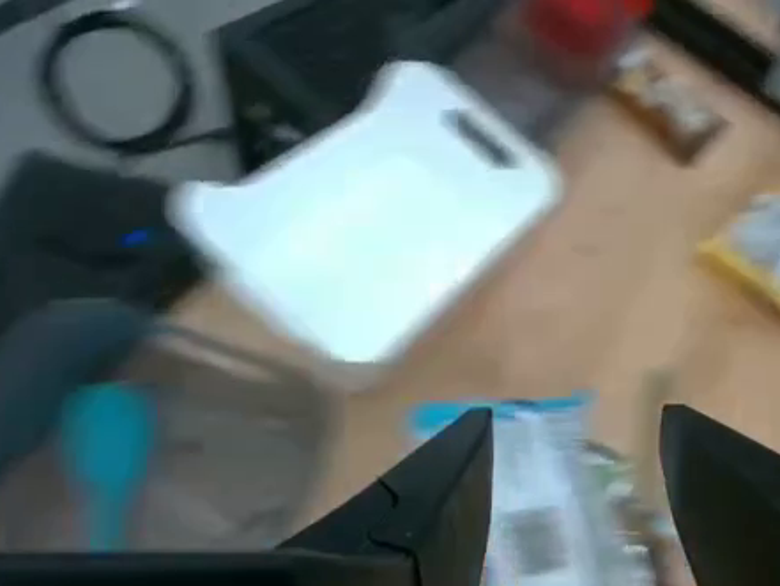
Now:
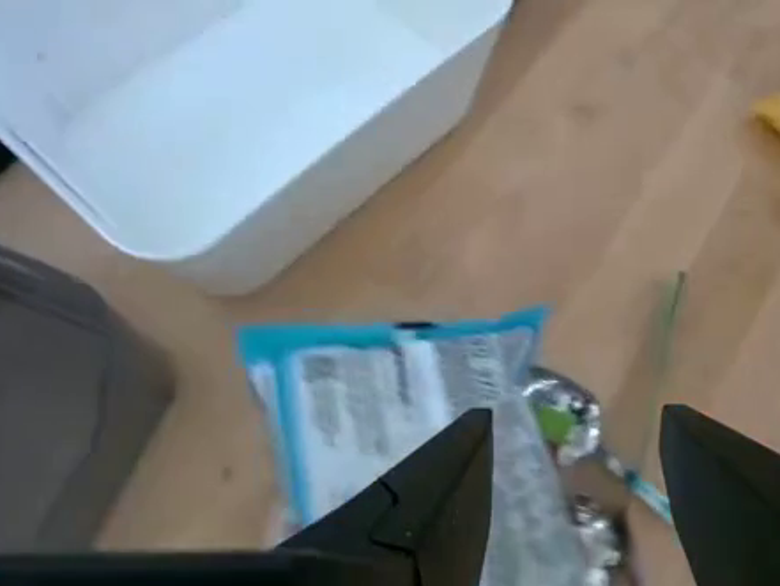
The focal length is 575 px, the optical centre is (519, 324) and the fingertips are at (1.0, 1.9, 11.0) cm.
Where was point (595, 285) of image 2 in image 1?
[609, 376]
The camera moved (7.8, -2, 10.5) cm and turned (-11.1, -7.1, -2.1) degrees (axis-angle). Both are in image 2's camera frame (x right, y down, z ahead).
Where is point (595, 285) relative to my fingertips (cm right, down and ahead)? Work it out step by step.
Same point in image 1: (609, 376)
Lens distortion: small
Corrected for the turn = (609, 376) rotated by (11.1, 7.1, 2.1) degrees = (684, 269)
Shift in x = 684 - 595 = 89 px
Pixels from centre = 684 - 519 = 165 px
Depth = (focal length * move right - pixels from centre * move ahead) / shift = (575 * 7.8 - 165 * 10.5) / 89 = (4485 - 1732.5) / 89 = 2752.5 / 89 = 30.9 cm
Right of the camera = (x - centre x) * depth / focal length = (595 - 519) * 30.9 / 575 = 4.1 cm
Down from the camera = (y - centre y) * depth / focal length = (285 - 324) * 30.9 / 575 = -2.1 cm
Offset = (right, down, depth) - fingertips = (4.1, -2.1, 30.9) - (1.0, 1.9, 11.0) = (3.1, -4.0, 19.9) cm
Between the fingers? no
